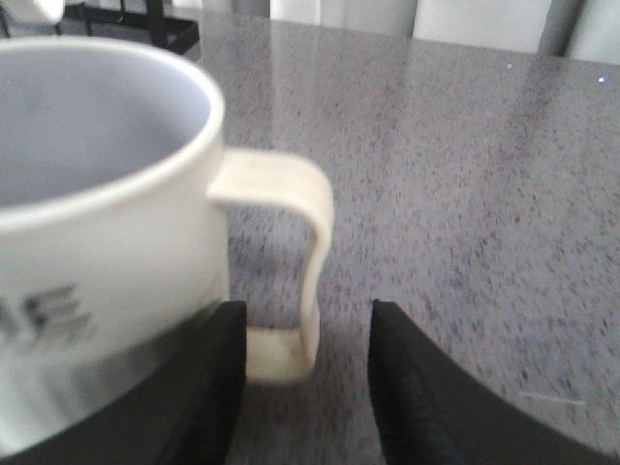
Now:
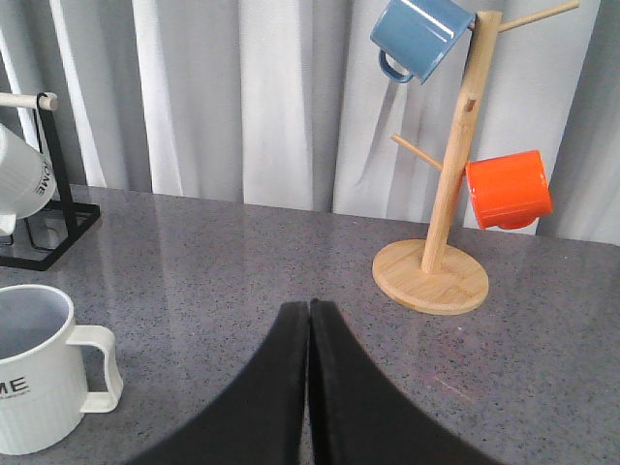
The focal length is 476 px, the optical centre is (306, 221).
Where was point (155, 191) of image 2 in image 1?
[274, 17]
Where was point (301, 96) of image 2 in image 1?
out of view
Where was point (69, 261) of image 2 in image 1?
hidden
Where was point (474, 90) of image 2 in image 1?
out of view
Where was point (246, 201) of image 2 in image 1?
[416, 36]
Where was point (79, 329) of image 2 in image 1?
[242, 153]
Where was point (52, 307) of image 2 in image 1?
[154, 105]
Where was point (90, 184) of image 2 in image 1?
[177, 4]
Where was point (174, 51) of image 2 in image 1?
out of view
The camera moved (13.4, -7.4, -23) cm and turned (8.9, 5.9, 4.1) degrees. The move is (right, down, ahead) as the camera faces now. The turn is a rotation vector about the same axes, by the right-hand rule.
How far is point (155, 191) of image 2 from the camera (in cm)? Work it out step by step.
Match in image 1: (274, 17)
Lens distortion: small
Without the rotation = (274, 17) rotated by (-8.9, -5.9, -4.1) degrees = (216, 102)
Parallax in y = 102 - 191 = -89 px
Pixels from centre = 102 - 221 = -119 px
Depth = (focal length * move down - pixels from centre * move ahead) / parallax = (476 * (-7.4) - (-119) * (-23)) / (-89) = (-3522.4 - 2737) / (-89) = -6259.4 / (-89) = 70.3 cm
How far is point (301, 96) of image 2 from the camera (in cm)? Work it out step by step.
Match in image 1: out of view, so can't triangulate
Depth by eye ~ 59.8 cm
